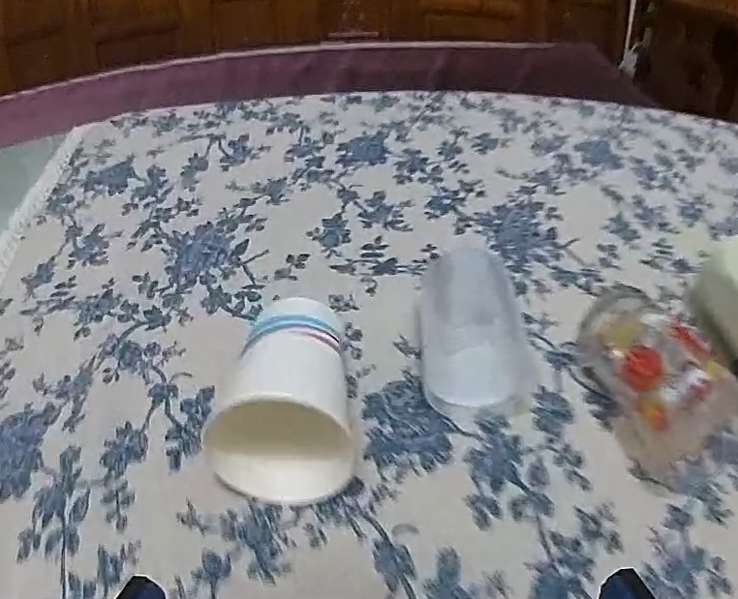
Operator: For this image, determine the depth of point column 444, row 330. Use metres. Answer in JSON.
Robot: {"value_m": 0.301}
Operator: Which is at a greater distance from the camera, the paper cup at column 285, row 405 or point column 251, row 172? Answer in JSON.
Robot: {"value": "point column 251, row 172"}
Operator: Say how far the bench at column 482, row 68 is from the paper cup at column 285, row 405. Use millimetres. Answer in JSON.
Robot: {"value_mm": 984}
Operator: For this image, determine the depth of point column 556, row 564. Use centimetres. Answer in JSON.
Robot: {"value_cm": 24.5}
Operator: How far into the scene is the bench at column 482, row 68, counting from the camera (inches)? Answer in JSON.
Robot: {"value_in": 41.7}
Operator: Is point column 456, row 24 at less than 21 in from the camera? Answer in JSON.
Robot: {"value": false}
